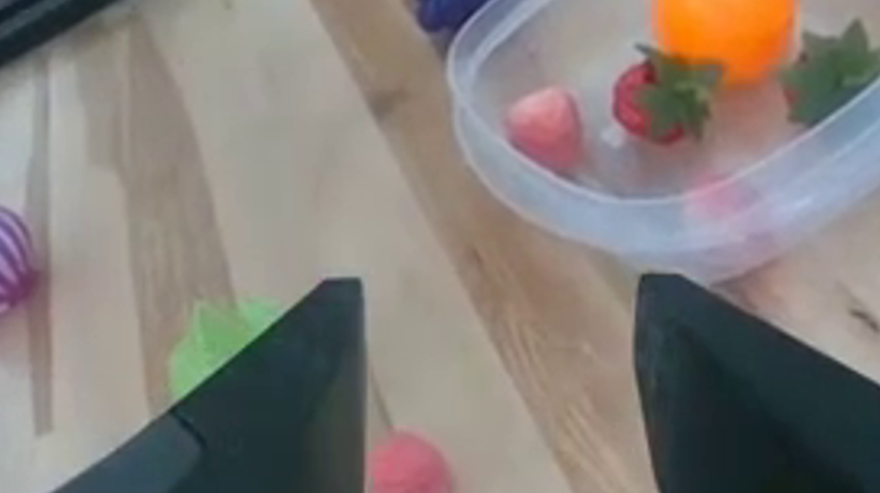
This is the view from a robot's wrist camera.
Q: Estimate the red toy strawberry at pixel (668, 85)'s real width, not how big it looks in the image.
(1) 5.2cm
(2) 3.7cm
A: (2)
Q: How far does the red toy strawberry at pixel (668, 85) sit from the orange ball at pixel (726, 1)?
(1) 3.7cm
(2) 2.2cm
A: (1)
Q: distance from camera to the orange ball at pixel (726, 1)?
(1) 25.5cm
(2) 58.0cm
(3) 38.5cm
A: (3)
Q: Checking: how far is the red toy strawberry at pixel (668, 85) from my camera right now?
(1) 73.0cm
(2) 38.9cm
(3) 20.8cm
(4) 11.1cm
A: (2)
